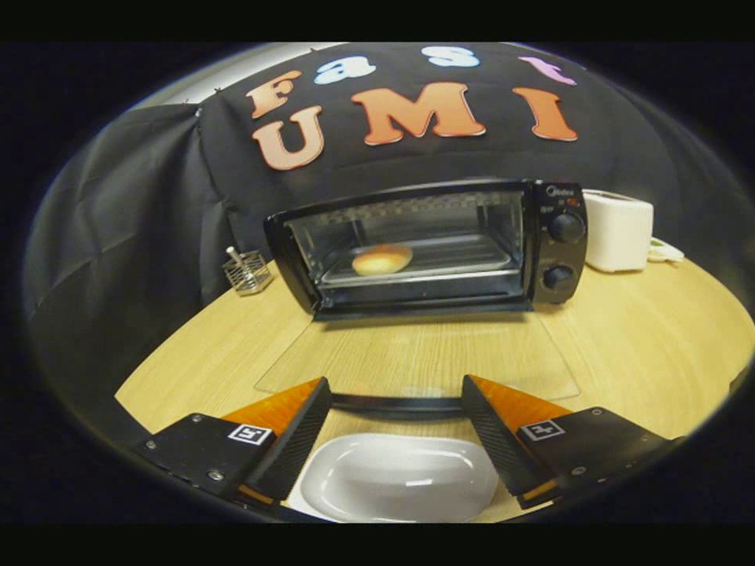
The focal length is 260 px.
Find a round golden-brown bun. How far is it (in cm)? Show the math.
Pixel: (381, 259)
Opposite edges: (351, 263), (411, 257)
Size in pixels = √((411 − 351)² + (263 − 257)²) = 60 px
Actual size ≈ 8.8 cm
Depth = focal length × actual size / size in pixels = 260 × 8.8 / 60 = 38.1 cm
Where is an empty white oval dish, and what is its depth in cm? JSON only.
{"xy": [400, 475], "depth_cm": 15.1}
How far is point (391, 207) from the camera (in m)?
0.270
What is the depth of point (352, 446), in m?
0.181
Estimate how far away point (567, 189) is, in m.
0.196
